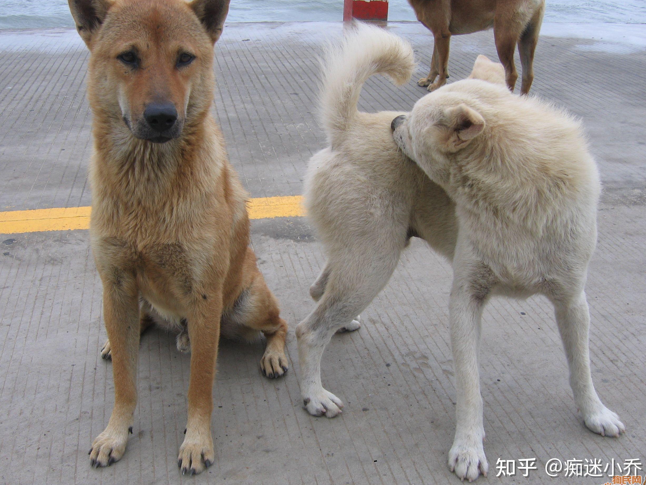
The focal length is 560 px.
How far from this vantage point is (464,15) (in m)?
6.18

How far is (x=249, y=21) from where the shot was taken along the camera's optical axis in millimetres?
11017

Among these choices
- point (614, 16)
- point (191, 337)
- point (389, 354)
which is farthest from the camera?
point (614, 16)

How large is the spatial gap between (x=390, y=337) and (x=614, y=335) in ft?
3.56

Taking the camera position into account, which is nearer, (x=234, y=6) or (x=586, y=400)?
(x=586, y=400)

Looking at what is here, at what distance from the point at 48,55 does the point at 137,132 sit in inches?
237

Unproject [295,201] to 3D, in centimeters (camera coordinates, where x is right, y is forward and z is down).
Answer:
(-19, 397, -29)

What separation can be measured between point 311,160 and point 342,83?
38cm

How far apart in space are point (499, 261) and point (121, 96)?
4.84 ft

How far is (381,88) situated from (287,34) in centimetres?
278

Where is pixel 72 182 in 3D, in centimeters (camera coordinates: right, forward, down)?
(-184, 410, -44)

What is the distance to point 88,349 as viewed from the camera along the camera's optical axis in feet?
8.57

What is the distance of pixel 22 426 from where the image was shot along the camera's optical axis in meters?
2.18

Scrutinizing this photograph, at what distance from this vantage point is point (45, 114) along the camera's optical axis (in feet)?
17.1

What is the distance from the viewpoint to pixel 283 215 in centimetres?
379

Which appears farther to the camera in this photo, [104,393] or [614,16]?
[614,16]

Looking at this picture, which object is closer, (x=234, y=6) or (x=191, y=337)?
(x=191, y=337)

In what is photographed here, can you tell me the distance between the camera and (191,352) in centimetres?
217

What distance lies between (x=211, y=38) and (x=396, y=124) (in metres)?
0.85

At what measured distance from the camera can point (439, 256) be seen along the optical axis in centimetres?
338

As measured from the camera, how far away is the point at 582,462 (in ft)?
6.84

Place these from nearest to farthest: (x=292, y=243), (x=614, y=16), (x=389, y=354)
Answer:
(x=389, y=354) → (x=292, y=243) → (x=614, y=16)

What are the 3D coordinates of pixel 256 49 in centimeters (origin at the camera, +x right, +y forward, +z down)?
(-87, 738, -255)
